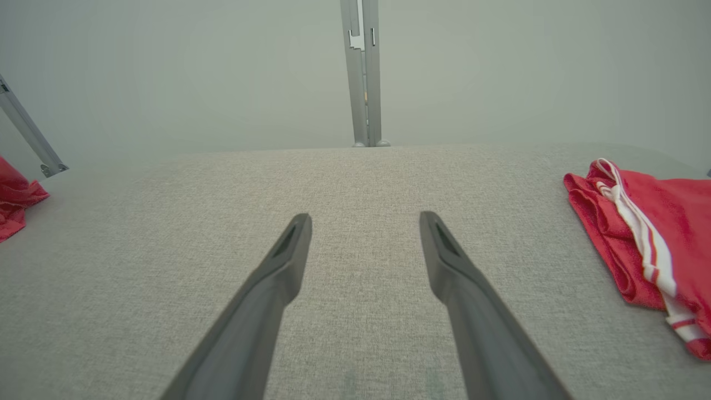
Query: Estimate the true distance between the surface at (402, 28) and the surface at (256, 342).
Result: roughly 674 millimetres
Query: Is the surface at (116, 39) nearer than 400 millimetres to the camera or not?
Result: nope
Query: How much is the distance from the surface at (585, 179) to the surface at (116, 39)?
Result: roughly 985 millimetres
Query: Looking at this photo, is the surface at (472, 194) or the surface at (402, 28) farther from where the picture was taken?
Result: the surface at (402, 28)
